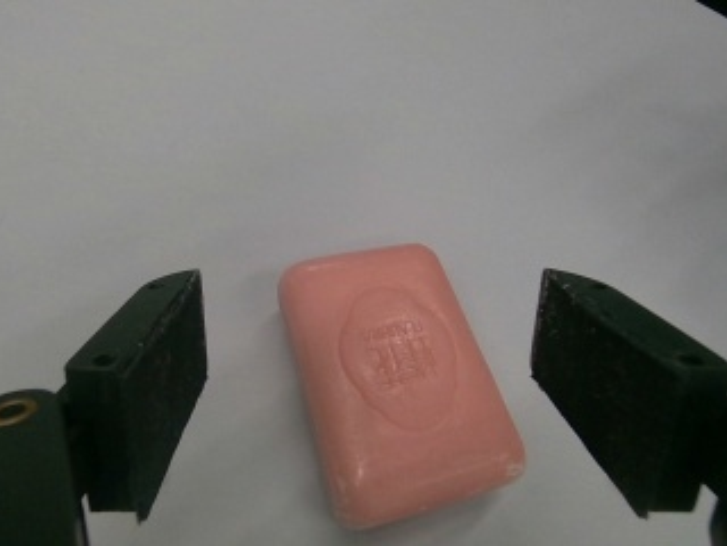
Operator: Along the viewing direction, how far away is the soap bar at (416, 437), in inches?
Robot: 4.9 inches
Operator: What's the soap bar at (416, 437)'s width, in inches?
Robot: 2.0 inches
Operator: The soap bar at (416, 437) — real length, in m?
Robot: 0.073 meters
